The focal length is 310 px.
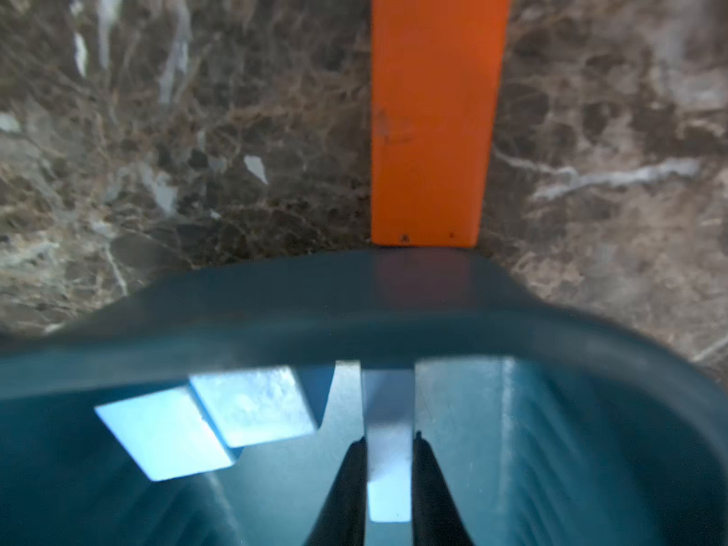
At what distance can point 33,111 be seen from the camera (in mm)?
94

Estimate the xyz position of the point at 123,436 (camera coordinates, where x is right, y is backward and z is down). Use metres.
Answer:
(-0.070, -0.094, 0.045)

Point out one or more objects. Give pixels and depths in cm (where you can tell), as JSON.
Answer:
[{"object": "thin blue bar", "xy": [387, 406]}, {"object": "long orange bar", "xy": [434, 118], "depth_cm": 7.3}]

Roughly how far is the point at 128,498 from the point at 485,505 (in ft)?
0.475

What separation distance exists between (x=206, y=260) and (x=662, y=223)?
148 mm

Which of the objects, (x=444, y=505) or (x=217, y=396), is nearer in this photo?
(x=444, y=505)

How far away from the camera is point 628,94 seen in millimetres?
79

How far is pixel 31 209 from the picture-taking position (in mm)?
105

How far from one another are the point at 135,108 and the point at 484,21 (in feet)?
0.308

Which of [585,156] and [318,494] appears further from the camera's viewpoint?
[318,494]

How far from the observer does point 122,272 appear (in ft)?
0.363

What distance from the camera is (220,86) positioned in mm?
88

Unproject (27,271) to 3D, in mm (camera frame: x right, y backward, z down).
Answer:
(-115, -113, 0)

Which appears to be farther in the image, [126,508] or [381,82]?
[126,508]

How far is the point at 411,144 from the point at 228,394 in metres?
0.078

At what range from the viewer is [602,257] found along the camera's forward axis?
0.096 m

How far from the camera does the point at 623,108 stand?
0.081m

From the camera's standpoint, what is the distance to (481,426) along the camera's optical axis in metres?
0.121
